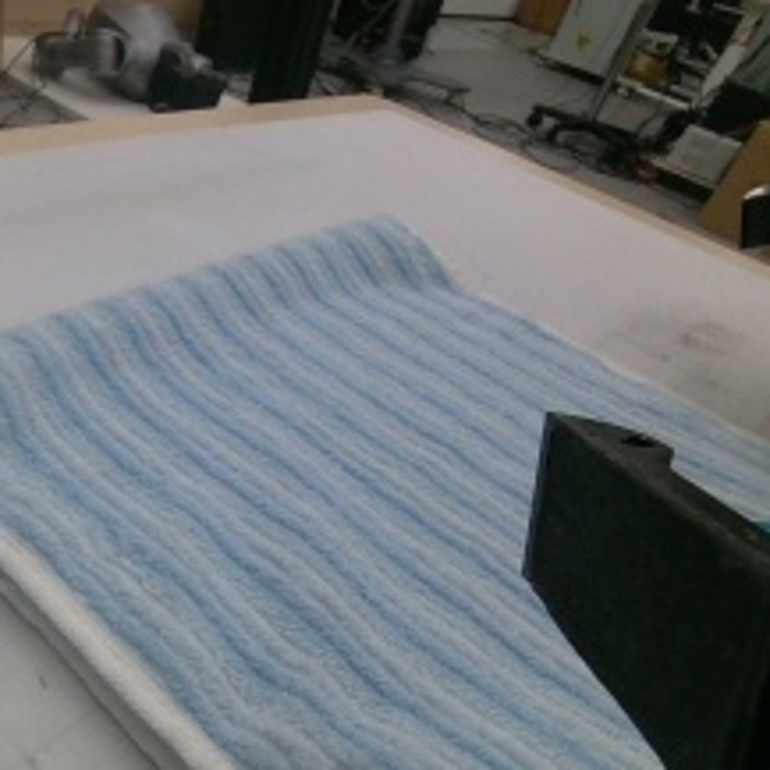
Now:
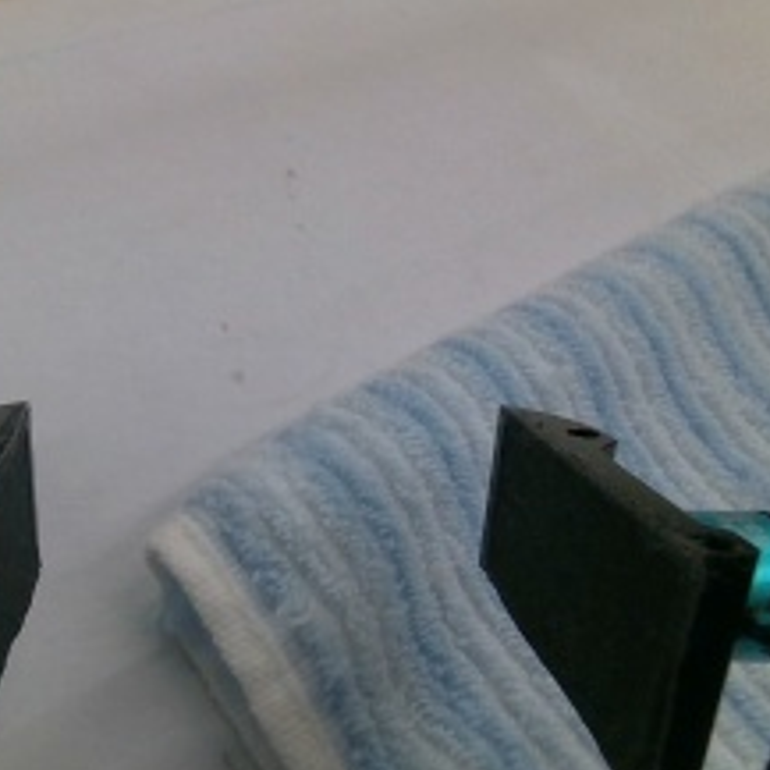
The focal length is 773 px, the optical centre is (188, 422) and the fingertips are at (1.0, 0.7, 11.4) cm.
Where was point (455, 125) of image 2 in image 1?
[89, 242]
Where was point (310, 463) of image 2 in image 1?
out of view
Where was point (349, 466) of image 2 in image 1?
out of view
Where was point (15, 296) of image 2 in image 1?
out of view
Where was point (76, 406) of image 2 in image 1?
out of view
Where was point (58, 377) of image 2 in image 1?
out of view
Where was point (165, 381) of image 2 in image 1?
out of view
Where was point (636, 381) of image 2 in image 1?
[160, 335]
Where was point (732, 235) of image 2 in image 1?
[225, 272]
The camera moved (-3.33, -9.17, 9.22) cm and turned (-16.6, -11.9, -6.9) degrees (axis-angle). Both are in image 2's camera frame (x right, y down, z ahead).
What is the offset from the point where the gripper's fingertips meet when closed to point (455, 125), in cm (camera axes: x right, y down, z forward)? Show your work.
Match in image 1: (89, 242)
Lens distortion: small
Corrected for the turn = (89, 242) rotated by (16.6, 11.9, 6.9) degrees = (289, -21)
Parallax in x = 289 - 455 = -166 px
Pixels from centre = 289 - 188 = 101 px
Depth = (focal length * move right - pixels from centre * move ahead) / parallax = (773 * (-3.33) - 101 * 9.22) / (-166) = (-2574.09 - 931.22) / (-166) = -3505.31 / (-166) = 21.1 cm
Right of the camera = (x - centre x) * depth / focal length = (455 - 188) * 21.1 / 773 = 7.3 cm
Down from the camera = (y - centre y) * depth / focal length = (125 - 422) * 21.1 / 773 = -8.1 cm
From the fingertips = (right, down, depth) - fingertips = (7.3, -8.1, 21.1) - (1.0, 0.7, 11.4) = (6.3, -8.8, 9.7) cm
Is that point where the fingertips would close? no
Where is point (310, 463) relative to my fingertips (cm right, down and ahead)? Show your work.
Match in image 1: out of view, so can't triangulate
Estimated depth ≈ 12.1 cm
Right of the camera = (x - centre x) * depth / focal length = (310 - 188) * 12.1 / 773 = 1.9 cm
Down from the camera = (y - centre y) * depth / focal length = (463 - 422) * 12.1 / 773 = 0.6 cm
From the fingertips = (right, down, depth) - fingertips = (1.9, 0.6, 12.1) - (1.0, 0.7, 11.4) = (0.9, -0.1, 0.7) cm
Is that point where the fingertips would close? maybe
